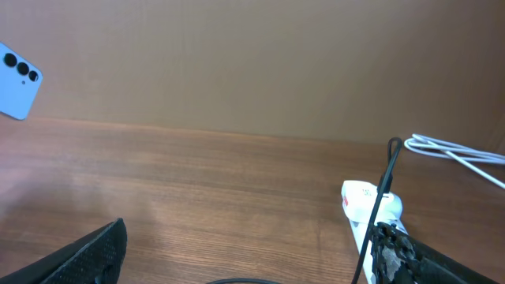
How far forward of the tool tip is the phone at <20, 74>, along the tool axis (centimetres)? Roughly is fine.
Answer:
22 cm or so.
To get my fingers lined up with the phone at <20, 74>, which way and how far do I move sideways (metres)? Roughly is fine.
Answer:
Should be 0.26 m to the left.
